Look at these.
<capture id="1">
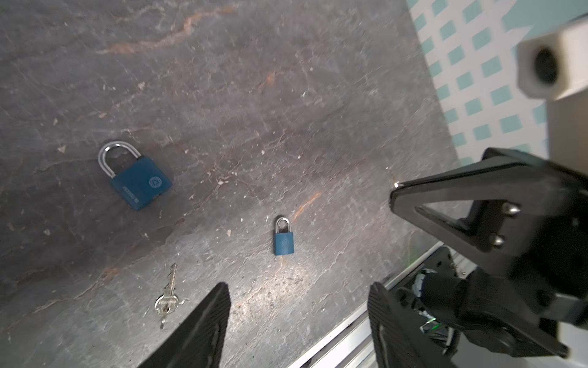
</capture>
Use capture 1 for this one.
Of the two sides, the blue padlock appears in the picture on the left.
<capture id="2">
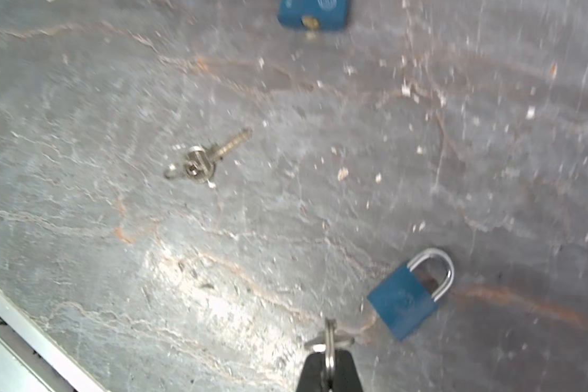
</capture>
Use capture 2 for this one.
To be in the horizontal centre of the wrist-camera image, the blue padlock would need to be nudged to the left.
